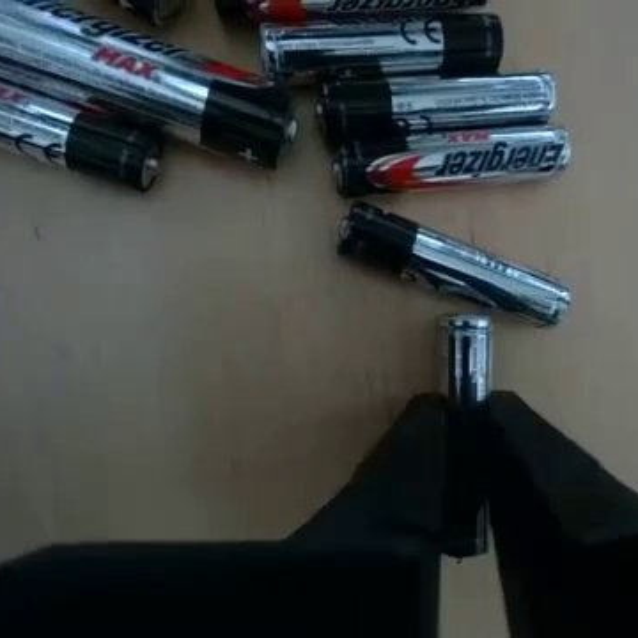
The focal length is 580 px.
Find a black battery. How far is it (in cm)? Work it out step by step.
Location: (445, 45)
Edges: (263, 55), (502, 43)
Apparent span = √((502 − 263)² + (55 − 43)²) = 239 px
True span ≈ 3.8 cm
Depth = focal length × true span / apparent span = 580 × 3.8 / 239 = 9.2 cm
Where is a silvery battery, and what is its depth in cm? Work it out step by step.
Location: (43, 45)
Edges: (113, 110), (140, 35)
Apparent span = √((140 − 113)² + (110 − 35)²) = 80 px
True span ≈ 1.1 cm
Depth = focal length × true span / apparent span = 580 × 1.1 / 80 = 8.0 cm
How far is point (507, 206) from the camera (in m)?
0.10
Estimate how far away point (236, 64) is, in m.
0.09
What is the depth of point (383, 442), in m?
0.08
